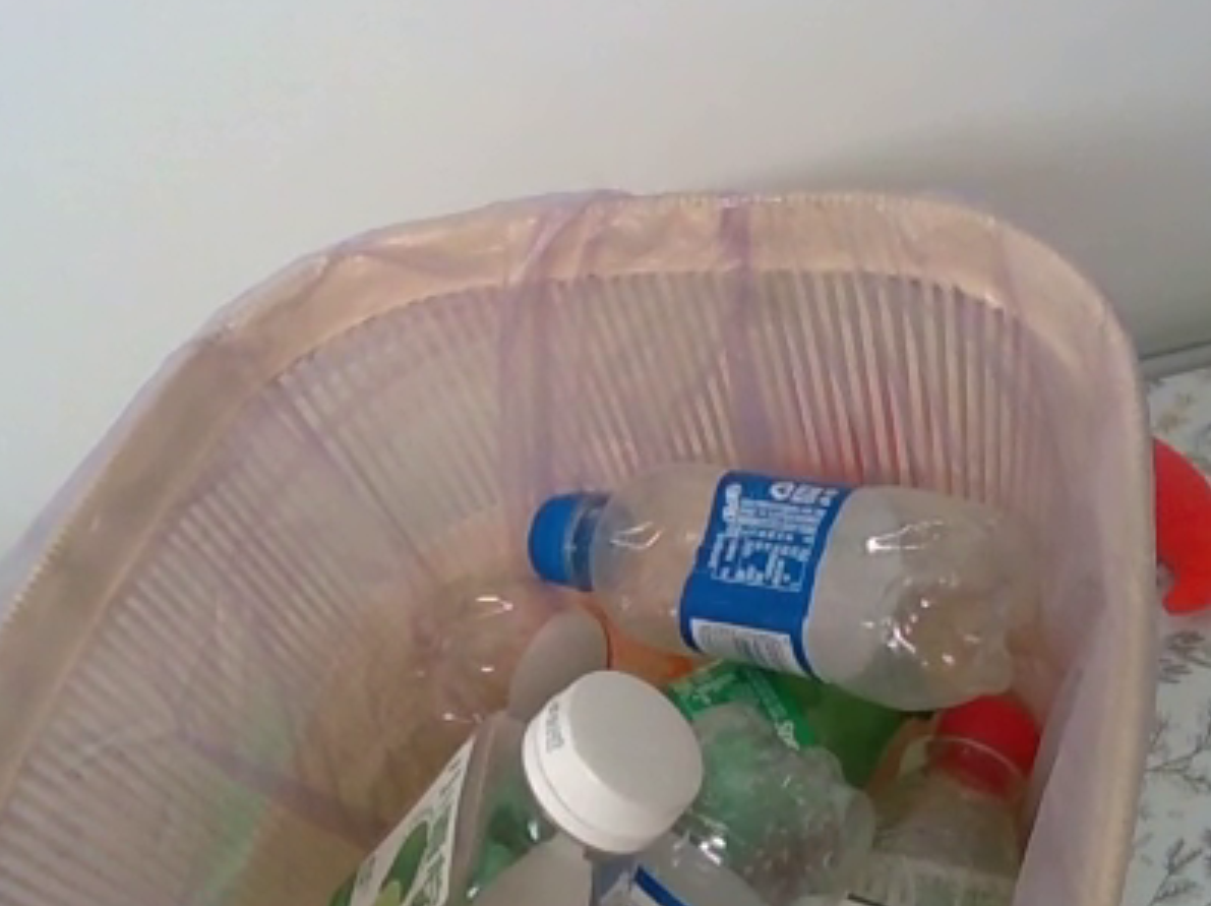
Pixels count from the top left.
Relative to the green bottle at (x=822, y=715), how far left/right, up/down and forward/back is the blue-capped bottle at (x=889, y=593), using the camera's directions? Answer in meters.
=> 0.014 m to the right, 0.035 m up, 0.031 m back
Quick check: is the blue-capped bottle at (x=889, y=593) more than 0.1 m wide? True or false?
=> False
